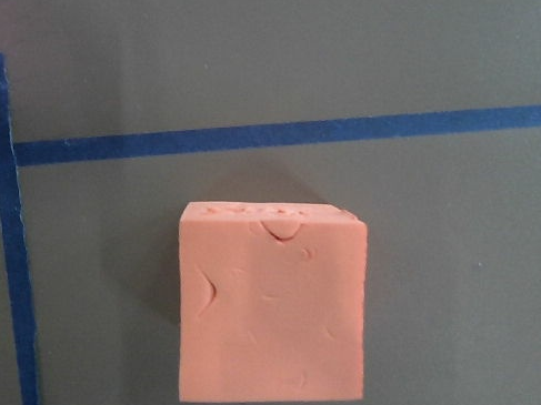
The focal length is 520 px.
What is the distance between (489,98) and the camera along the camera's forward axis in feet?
0.756

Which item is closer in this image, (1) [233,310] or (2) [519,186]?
(1) [233,310]

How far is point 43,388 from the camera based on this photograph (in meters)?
0.225

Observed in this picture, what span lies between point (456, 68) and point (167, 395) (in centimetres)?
19.3

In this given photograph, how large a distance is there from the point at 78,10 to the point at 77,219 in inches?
3.43

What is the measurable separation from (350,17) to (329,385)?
0.149 metres

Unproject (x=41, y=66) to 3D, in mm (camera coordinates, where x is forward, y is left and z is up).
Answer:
(211, 95, 57)

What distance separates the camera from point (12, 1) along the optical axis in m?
0.207

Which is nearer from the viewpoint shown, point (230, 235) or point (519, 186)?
point (230, 235)

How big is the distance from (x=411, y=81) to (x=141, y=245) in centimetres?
13.8

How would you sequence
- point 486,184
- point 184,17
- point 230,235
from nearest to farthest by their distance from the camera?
point 230,235 → point 184,17 → point 486,184

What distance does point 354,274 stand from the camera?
0.563ft

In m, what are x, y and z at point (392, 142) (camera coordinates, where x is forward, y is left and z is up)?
(0.228, -0.054, 0.027)

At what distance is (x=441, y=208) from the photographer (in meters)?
0.234

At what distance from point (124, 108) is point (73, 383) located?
0.398ft

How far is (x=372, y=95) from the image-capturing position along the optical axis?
0.739 ft

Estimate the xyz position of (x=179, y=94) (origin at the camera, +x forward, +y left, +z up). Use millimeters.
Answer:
(217, 39, 46)

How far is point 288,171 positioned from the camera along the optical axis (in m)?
0.225

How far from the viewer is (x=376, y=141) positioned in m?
0.228

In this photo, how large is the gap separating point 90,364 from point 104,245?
0.053 meters

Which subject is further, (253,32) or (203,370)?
(253,32)

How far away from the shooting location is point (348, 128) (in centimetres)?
22.6

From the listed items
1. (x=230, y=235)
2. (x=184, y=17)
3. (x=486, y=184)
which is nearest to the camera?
(x=230, y=235)
